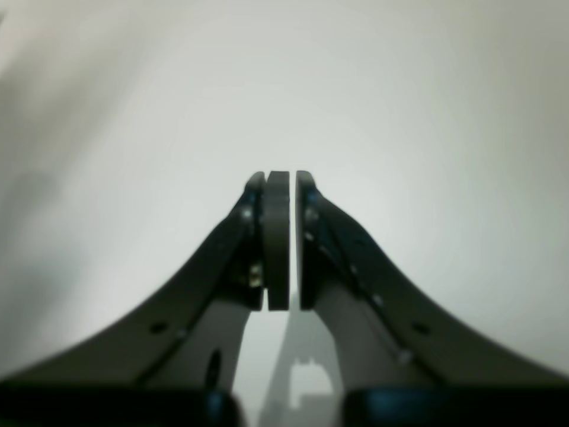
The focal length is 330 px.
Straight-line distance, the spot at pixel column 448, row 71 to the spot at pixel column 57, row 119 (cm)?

33.5cm

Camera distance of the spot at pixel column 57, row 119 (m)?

0.295m

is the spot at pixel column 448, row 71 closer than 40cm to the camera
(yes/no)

Yes

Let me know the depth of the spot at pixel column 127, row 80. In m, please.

0.298m

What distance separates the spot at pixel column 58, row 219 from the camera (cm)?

26.8cm

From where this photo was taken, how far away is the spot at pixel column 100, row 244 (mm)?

256mm

